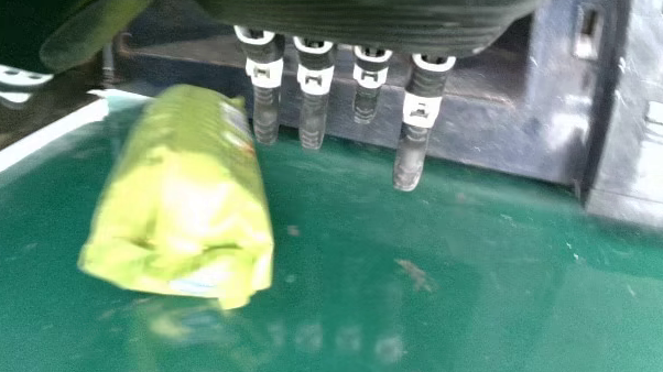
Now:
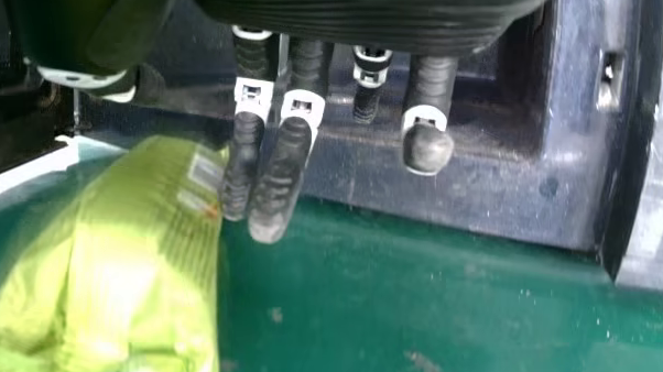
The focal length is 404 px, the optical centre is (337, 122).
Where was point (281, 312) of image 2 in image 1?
[297, 228]
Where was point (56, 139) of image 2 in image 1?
[89, 93]
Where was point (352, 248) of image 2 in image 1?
[359, 177]
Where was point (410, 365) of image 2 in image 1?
[399, 269]
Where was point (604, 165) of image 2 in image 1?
[581, 109]
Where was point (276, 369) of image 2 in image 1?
[293, 270]
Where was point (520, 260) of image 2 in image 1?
[506, 191]
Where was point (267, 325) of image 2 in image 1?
[285, 238]
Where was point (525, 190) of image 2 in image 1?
[511, 129]
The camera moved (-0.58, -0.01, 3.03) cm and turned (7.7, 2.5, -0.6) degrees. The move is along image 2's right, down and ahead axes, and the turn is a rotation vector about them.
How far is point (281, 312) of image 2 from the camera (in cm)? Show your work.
Match in image 1: (297, 228)
Lens distortion: too large to triangulate
Depth by eye ≈ 14.7 cm
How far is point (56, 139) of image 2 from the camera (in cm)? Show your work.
Match in image 1: (89, 93)
Lens distortion: too large to triangulate
Depth by eye ≈ 28.1 cm
